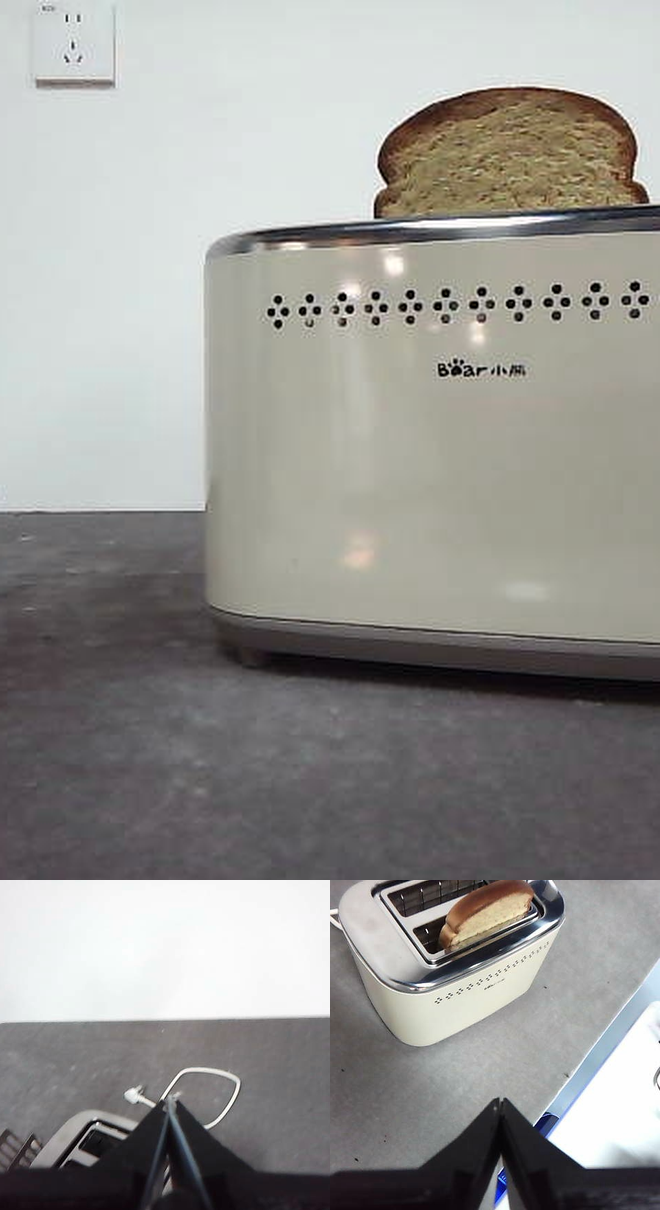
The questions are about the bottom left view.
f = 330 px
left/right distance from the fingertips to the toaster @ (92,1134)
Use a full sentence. To line the gripper up with the toaster @ (92,1134), it needs to move 121 mm to the left.
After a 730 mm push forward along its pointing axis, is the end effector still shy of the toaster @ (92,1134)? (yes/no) no
